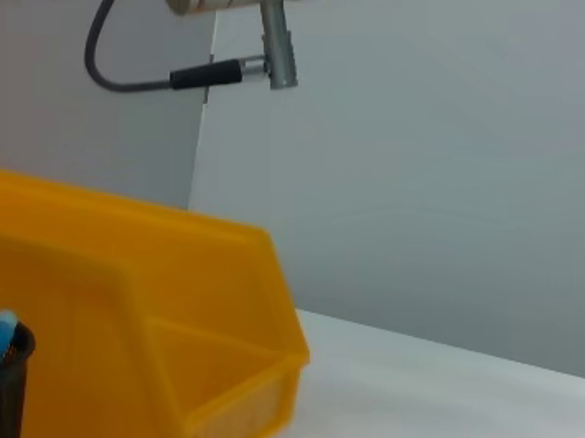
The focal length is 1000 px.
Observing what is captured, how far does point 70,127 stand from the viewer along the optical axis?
27.70 inches

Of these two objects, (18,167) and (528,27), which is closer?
(18,167)

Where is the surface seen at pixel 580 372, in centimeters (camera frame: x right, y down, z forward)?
(25.7, 13.8, 90.1)

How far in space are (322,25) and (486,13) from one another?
14.2 cm

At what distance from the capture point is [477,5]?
86.5cm

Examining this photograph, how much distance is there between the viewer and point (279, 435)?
1.865 ft

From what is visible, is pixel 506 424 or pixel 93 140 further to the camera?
pixel 93 140

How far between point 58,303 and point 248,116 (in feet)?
1.671

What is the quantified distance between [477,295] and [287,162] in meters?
0.208

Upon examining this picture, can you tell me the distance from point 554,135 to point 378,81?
0.160 metres

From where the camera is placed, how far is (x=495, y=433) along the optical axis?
0.630m

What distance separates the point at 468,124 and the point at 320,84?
0.442 feet

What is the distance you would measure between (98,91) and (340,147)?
0.818 ft

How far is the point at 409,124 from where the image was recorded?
886 mm

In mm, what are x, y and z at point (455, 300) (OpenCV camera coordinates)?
(147, 73, 903)

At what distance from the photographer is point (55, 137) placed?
2.265 feet

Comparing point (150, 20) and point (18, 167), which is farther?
point (150, 20)

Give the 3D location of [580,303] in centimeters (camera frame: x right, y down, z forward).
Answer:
(25.5, 7.5, 89.2)

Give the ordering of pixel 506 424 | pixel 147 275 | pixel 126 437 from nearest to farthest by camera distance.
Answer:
1. pixel 126 437
2. pixel 147 275
3. pixel 506 424

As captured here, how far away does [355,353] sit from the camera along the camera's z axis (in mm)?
754

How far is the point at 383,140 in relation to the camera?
89.0 centimetres

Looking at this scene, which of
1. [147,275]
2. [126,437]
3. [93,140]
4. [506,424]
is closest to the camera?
[126,437]

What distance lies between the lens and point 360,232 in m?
0.904
